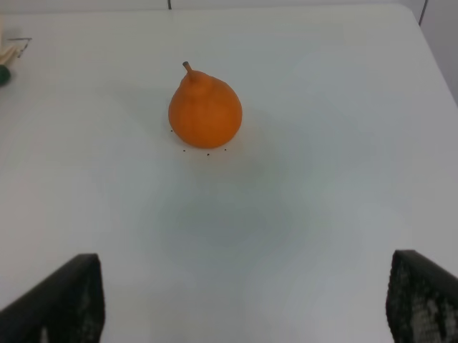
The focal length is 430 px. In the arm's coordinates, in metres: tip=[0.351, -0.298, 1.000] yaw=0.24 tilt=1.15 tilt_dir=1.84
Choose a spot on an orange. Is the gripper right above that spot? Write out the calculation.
Orange: pixel (205, 110)
Spot straight below the gripper: below the picture
Offset right in the picture: about -0.028 m
Offset up in the picture: about 0.294 m
Picture right, in the arm's axes = (cos(yaw), sin(yaw)) = (cos(0.24), sin(0.24)) = (0.971, 0.238)
Picture up, in the arm's axes = (-sin(yaw), cos(yaw)) = (-0.238, 0.971)
Move = offset right * picture right + offset up * picture up = -0.028 * (0.971, 0.238) + 0.294 * (-0.238, 0.971) = (-0.097, 0.279) m
Target = tip + move = (0.351, -0.298) + (-0.097, 0.279) = (0.254, -0.019) m
Length of the move = sqrt((-0.097)^2 + 0.279^2) = 0.295 m
Lined up (within 0.02 m)? 0.295 >= 0.02, so no
